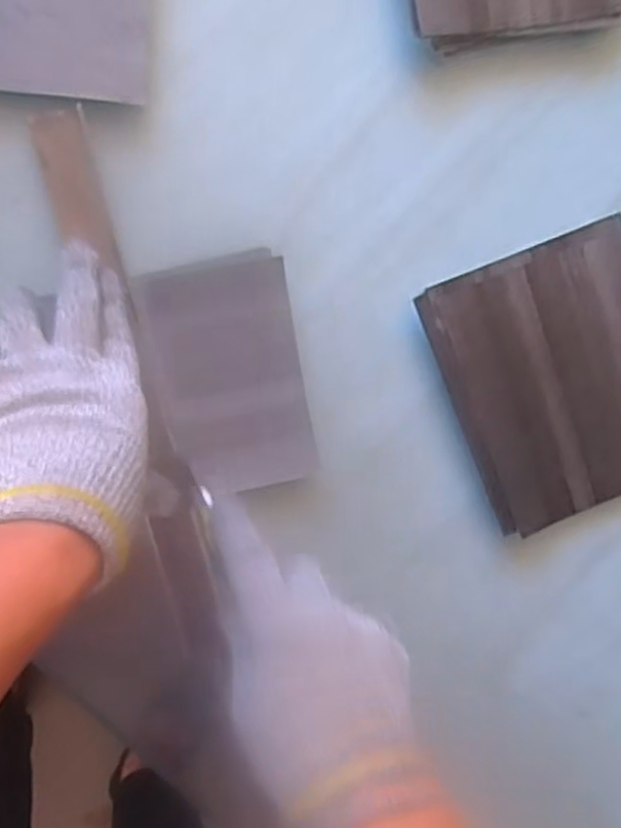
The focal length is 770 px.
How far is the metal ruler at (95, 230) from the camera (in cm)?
41.8
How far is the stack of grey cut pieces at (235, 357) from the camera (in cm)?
42.2
